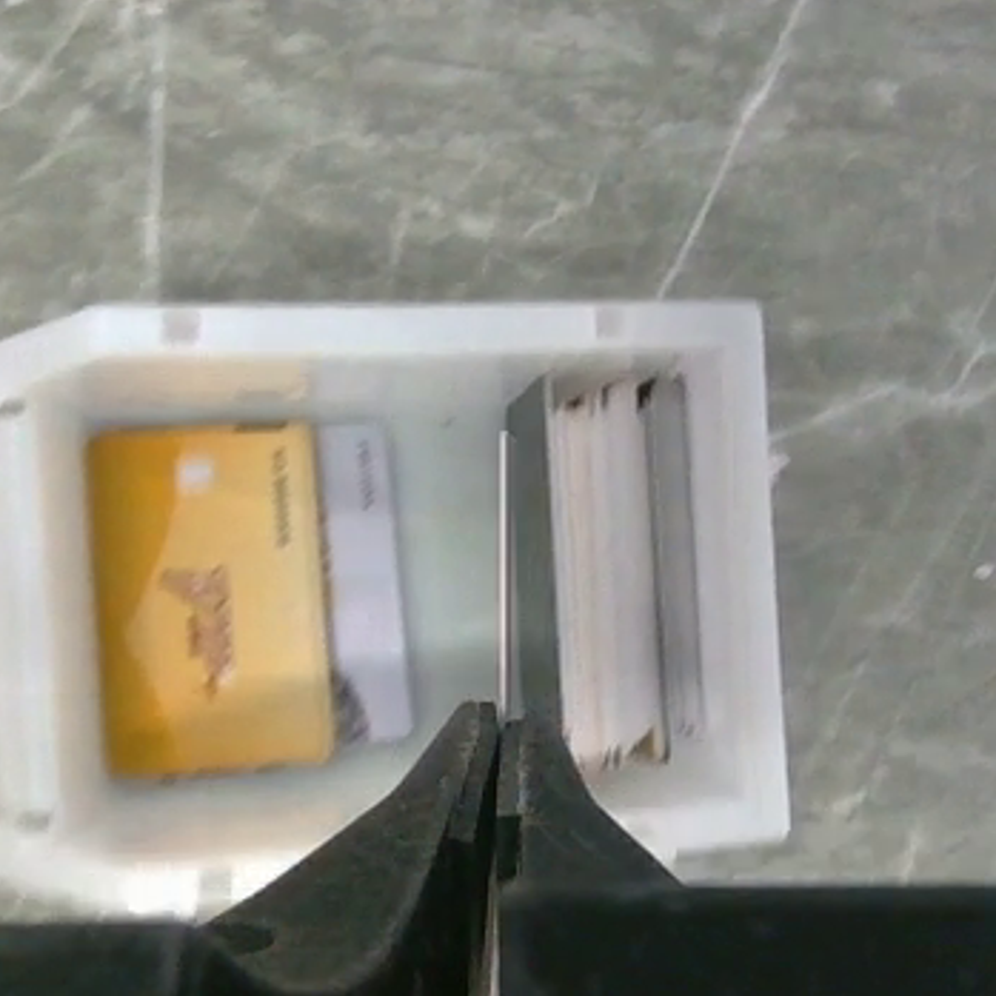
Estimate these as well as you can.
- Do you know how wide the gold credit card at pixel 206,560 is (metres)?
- 0.057 meters
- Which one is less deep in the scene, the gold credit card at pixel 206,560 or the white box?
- the white box
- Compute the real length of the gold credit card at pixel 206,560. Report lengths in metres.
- 0.089 meters
